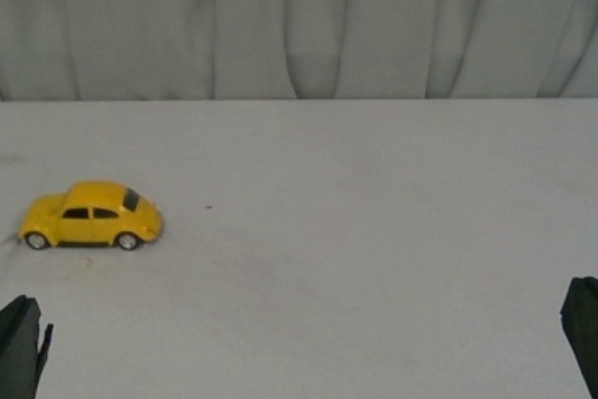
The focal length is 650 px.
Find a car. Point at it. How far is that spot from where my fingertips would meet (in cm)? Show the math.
Where the fingertips would meet: at (274, 300), depth ≈ 10.0 cm
Car: at (98, 212), depth ≈ 48.5 cm
Ahead = object depth − fingertip depth = 48.5 − 10.0 = 38.5 cm
Right of the fingertips ≈ -10.1 cm
Down from the fingertips ≈ 2.1 cm
Total distance = √(ahead² + right² + down²) = √(38.5² + (-10.1)² + 2.1²) = 39.9 cm
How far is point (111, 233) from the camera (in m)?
0.495
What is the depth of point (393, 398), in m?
0.400
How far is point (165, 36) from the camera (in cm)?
64.8
